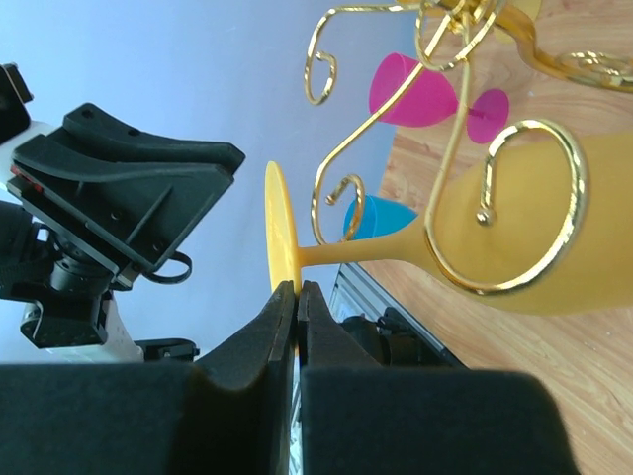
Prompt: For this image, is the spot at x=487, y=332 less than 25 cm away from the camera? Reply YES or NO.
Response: NO

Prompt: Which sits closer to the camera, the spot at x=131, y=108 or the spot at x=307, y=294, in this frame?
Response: The spot at x=307, y=294, by the look of it.

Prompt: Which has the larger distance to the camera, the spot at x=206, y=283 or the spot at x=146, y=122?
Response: The spot at x=206, y=283 is farther.

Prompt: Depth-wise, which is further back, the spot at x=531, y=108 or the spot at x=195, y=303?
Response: That would be the spot at x=195, y=303.

